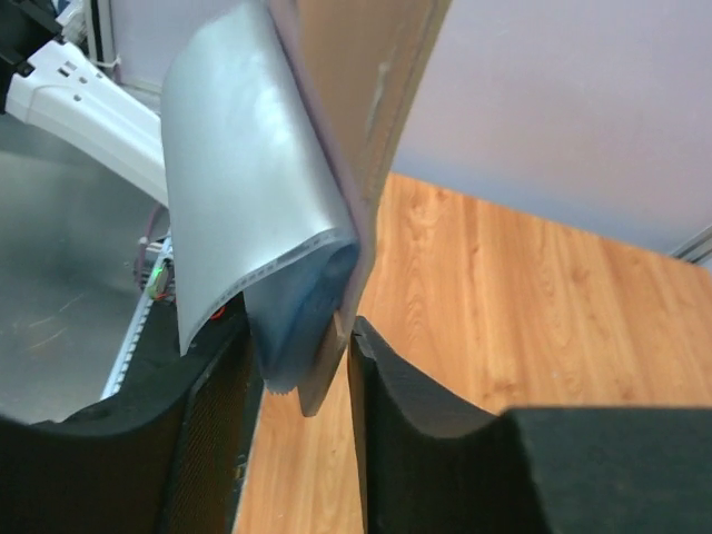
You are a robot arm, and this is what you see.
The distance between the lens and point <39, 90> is 34.2 cm.
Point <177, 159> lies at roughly 12.6 cm from the camera.
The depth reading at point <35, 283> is 46.8 cm.
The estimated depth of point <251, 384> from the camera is 48.8 cm.
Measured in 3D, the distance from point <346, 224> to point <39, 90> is 36.5 cm.
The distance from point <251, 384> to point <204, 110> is 40.7 cm.
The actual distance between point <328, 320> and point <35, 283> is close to 47.8 cm.
